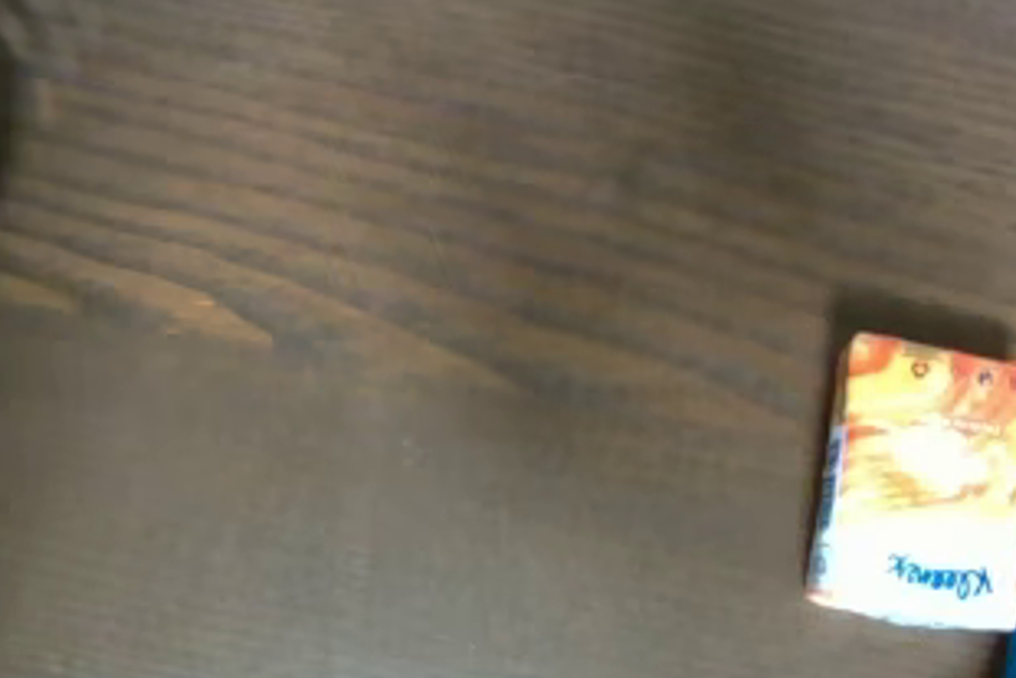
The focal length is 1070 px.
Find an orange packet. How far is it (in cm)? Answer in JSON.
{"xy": [932, 453], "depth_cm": 28.6}
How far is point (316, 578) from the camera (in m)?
0.314
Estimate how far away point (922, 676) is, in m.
0.309
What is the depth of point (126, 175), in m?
0.333
